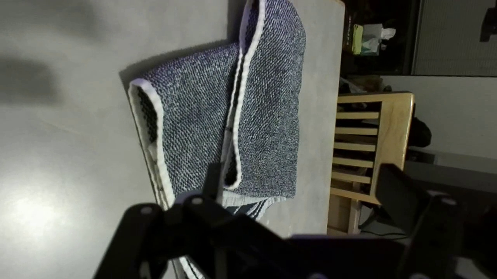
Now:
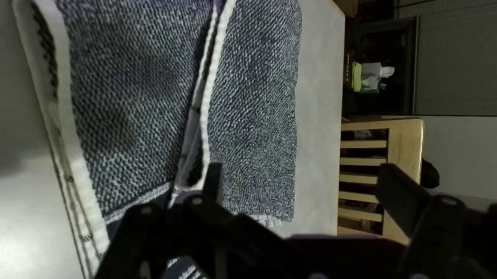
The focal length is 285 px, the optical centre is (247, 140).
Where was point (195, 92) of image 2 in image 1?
[228, 117]
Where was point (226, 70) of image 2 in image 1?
[249, 97]
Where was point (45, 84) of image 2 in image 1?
[145, 134]
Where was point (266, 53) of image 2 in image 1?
[278, 81]
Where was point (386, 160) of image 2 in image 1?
[377, 130]
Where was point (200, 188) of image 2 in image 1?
[235, 187]
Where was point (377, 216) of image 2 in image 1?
[366, 179]
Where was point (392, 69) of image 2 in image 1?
[393, 30]
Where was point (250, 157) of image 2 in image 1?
[265, 158]
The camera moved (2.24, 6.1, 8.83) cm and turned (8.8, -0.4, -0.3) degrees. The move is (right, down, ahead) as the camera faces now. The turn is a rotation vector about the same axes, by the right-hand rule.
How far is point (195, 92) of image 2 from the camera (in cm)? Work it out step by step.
Match in image 1: (228, 117)
Lens distortion: small
With the camera's turn undone = (228, 117) rotated by (-8.8, 0.4, 0.3) degrees = (230, 161)
Shift in y = 161 − 92 = 69 px
Pixels from centre = 161 − 140 = 21 px
Depth = (focal length × move down − pixels from centre × move ahead) ÷ shift = (285 × 6.1 − 21 × 8.83) ÷ 69 = (1738.5 − 185.43) ÷ 69 = 1553.07 ÷ 69 = 22.5 cm
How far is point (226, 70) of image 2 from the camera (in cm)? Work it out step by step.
Match in image 1: (249, 97)
Lens distortion: small
With the camera's turn undone = (249, 97) rotated by (-8.8, 0.4, 0.3) degrees = (251, 141)
Shift in y = 141 − 70 = 71 px
Pixels from centre = 141 − 140 = 1 px
Depth = (focal length × move down − pixels from centre × move ahead) ÷ shift = (285 × 6.1 − 1 × 8.83) ÷ 71 = (1738.5 − 8.83) ÷ 71 = 1729.67 ÷ 71 = 24.4 cm
